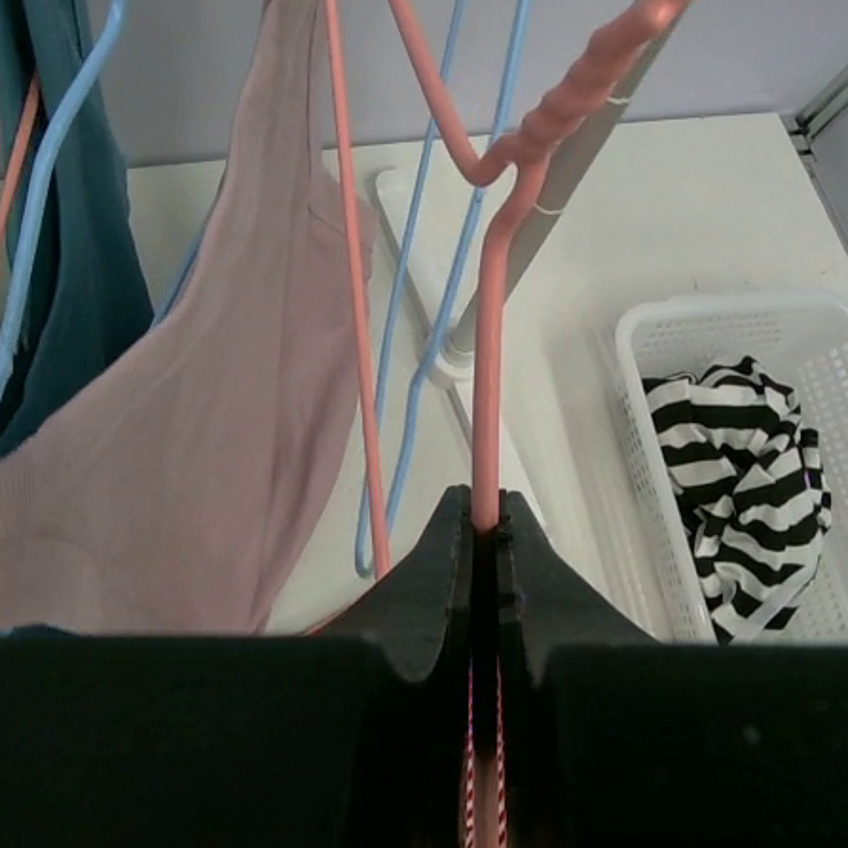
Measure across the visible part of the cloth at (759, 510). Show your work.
Actual size ≈ 22.8 cm
Edges: (717, 365), (790, 617)
Size in pixels = √((790 - 717)² + (617 - 365)²) = 262 px
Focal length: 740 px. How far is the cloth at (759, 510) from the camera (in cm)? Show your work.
Depth = focal length · actual size / size in pixels = 740 · 22.8 / 262 = 64.4 cm
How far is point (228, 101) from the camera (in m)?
0.592
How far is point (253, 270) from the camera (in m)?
0.308
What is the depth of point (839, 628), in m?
0.681
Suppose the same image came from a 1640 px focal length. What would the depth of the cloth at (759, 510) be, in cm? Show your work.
Depth = focal length · actual size / size in pixels = 1640 · 22.8 / 262 = 142.7 cm
